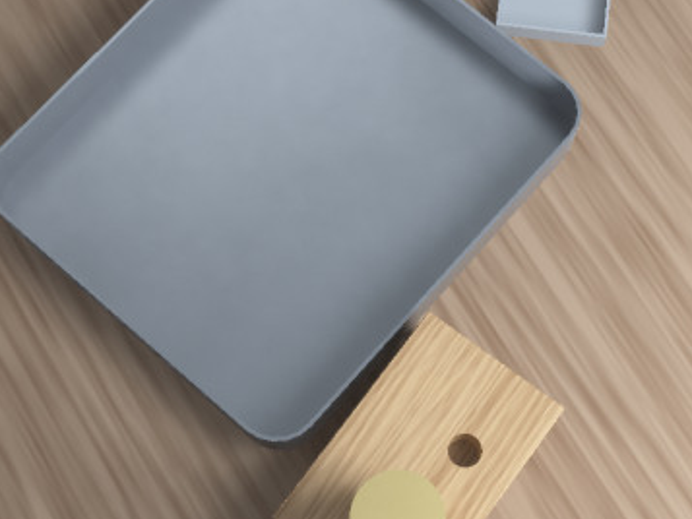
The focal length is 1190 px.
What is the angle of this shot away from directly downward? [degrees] 18
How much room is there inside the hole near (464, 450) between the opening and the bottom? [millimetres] 17
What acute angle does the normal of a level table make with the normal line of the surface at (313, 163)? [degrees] 0
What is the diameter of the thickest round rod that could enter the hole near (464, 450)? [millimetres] 15
